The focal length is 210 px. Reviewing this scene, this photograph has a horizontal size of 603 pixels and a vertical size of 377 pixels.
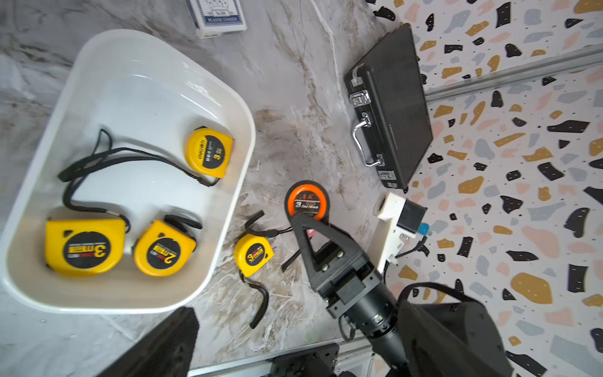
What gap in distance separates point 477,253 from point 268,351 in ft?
1.815

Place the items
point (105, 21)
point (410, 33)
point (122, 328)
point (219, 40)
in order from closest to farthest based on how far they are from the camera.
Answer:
point (105, 21), point (122, 328), point (219, 40), point (410, 33)

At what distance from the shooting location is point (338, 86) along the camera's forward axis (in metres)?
0.439

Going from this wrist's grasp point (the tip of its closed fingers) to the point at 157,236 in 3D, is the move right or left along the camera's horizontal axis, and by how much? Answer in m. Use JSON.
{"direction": "left", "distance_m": 0.165}

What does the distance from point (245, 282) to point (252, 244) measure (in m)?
0.072

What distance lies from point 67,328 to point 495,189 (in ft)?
2.735

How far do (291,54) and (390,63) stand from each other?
21.5cm

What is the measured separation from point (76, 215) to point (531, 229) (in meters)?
0.810

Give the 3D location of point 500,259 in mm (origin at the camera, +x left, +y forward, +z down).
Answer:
(-488, 509, 141)

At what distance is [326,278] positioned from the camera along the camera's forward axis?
0.733 feet

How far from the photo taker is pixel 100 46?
0.178m

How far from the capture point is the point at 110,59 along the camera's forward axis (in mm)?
207

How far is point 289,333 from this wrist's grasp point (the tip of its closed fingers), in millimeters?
395

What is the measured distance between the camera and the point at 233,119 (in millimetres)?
288

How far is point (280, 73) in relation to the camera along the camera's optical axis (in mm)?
355

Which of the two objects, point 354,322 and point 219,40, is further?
point 219,40

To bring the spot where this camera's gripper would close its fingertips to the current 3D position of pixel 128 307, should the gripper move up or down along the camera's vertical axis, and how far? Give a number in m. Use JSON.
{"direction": "down", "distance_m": 0.053}

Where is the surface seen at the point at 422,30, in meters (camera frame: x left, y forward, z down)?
(-0.311, 0.529, -0.388)

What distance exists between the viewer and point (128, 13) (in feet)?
0.765

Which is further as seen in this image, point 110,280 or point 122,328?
point 122,328

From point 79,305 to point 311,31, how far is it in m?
0.473

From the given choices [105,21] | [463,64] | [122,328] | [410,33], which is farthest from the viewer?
[463,64]

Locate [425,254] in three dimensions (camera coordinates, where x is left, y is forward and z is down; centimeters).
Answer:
(-37.7, 62.6, 16.2)

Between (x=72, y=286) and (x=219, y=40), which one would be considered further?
(x=219, y=40)

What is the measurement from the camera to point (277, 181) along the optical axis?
37.5 centimetres

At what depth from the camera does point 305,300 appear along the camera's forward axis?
1.473 feet

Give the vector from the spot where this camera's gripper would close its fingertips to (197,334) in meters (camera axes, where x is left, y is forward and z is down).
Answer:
(0.046, 0.001, 0.008)
